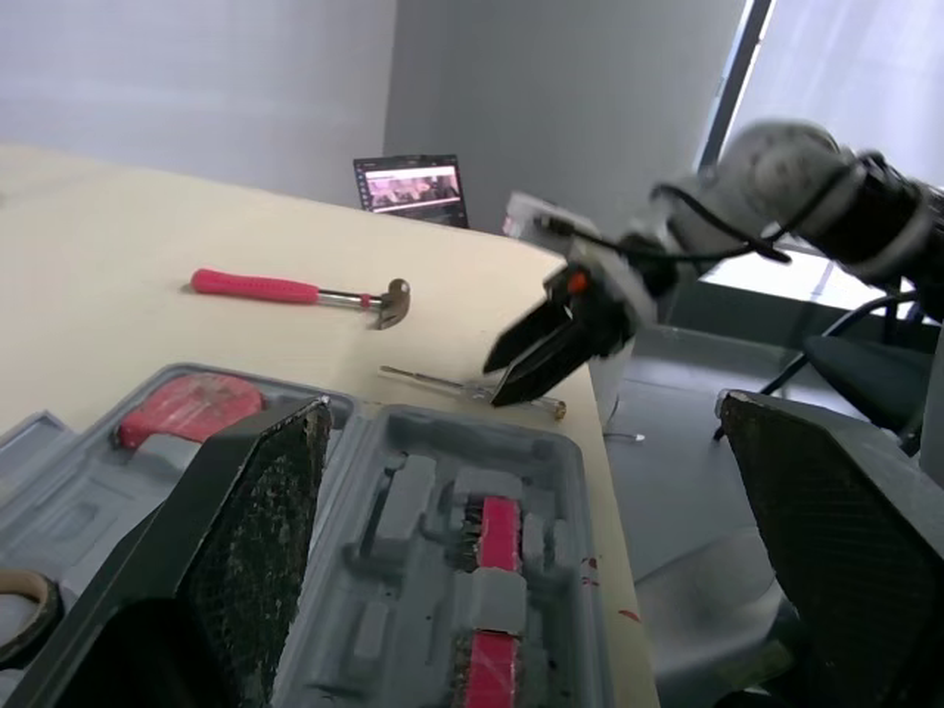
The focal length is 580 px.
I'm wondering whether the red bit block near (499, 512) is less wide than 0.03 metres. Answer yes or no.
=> Yes
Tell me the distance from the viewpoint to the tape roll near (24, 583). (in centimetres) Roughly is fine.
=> Approximately 20 centimetres
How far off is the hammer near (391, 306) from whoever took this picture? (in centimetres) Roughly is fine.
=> Approximately 47 centimetres
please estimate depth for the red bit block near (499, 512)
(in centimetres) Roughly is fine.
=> Approximately 27 centimetres
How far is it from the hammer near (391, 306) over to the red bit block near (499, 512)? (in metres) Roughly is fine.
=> Approximately 0.25 metres
